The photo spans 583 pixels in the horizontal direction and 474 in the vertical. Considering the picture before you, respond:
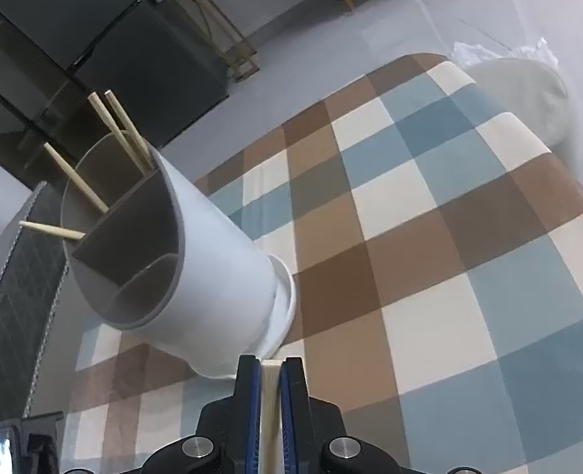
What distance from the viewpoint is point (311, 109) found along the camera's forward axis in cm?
48.2

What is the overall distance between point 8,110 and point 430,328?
227.2 centimetres

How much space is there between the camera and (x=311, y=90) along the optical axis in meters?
1.339

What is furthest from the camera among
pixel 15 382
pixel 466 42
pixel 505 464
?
pixel 466 42

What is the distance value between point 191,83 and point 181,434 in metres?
1.709

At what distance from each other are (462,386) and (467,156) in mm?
182

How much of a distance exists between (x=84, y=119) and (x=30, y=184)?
0.606 metres

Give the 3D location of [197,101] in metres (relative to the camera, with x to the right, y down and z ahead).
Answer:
(-0.441, -0.654, 1.774)

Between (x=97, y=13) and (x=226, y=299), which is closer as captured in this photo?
(x=226, y=299)

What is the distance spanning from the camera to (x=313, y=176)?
394mm

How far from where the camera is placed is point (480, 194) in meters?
0.265

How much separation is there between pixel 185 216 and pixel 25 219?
1003 millimetres

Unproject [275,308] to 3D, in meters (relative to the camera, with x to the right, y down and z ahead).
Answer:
(-0.011, 0.051, 0.281)

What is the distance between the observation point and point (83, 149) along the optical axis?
75.99 inches

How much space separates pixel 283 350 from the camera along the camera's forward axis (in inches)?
11.22

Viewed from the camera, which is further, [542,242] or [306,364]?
[306,364]

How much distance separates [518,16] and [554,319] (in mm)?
1180

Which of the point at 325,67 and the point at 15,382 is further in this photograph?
the point at 325,67

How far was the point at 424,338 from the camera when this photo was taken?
22.9cm

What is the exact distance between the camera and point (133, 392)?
35.6 cm

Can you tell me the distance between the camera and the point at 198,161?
151.9cm

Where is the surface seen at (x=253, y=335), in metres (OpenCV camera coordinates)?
(-0.027, 0.068, 0.268)

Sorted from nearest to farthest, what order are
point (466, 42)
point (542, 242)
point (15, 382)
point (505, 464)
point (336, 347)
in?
point (505, 464) → point (542, 242) → point (336, 347) → point (15, 382) → point (466, 42)
